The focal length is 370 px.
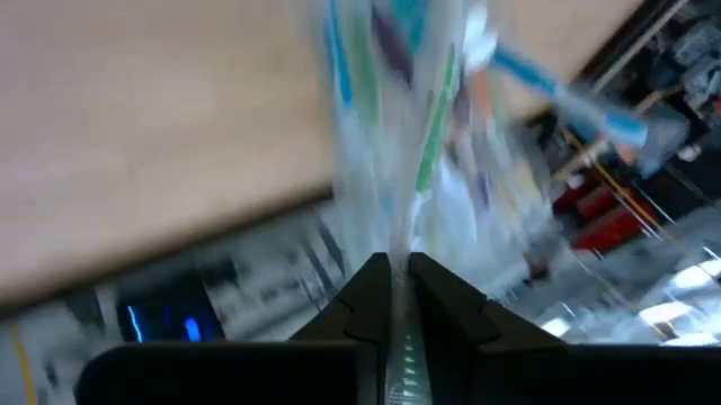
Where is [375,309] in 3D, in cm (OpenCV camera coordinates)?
(0.3, 2.0, 6.9)

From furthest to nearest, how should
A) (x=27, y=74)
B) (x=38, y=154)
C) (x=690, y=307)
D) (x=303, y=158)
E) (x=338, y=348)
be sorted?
(x=690, y=307), (x=303, y=158), (x=38, y=154), (x=27, y=74), (x=338, y=348)

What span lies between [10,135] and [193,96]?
9.7cm

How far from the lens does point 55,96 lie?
0.19m

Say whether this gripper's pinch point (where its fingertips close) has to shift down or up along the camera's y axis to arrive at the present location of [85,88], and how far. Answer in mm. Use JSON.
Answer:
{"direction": "up", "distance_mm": 82}

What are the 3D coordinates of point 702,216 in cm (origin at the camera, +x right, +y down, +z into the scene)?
(321.0, 11.6, 340.2)

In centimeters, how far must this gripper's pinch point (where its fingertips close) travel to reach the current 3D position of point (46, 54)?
20.0

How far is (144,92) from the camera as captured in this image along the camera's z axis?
221 mm

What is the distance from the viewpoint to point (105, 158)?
0.24 m

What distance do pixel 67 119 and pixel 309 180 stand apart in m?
0.24

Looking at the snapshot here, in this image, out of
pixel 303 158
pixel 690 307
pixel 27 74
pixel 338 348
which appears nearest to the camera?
pixel 338 348

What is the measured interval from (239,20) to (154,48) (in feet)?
0.17

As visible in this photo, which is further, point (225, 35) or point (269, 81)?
point (269, 81)

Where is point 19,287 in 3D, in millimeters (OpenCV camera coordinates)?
(-272, 66, 287)

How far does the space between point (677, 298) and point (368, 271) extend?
174.74 inches

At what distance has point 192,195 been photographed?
12.63 inches

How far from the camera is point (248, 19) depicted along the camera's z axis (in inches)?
8.73

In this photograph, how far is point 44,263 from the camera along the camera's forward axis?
0.28 meters

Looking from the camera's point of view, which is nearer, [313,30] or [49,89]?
[49,89]

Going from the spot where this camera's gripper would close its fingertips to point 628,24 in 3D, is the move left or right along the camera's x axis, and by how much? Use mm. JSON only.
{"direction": "right", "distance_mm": 417}

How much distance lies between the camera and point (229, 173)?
12.90 inches

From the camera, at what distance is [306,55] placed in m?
0.27

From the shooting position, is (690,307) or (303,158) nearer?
(303,158)

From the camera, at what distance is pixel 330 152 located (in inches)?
15.62

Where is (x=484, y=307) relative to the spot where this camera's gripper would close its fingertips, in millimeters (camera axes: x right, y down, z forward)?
(13, 1, -40)

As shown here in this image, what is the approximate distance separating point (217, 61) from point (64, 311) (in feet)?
0.90

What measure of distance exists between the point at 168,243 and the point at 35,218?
11.9cm
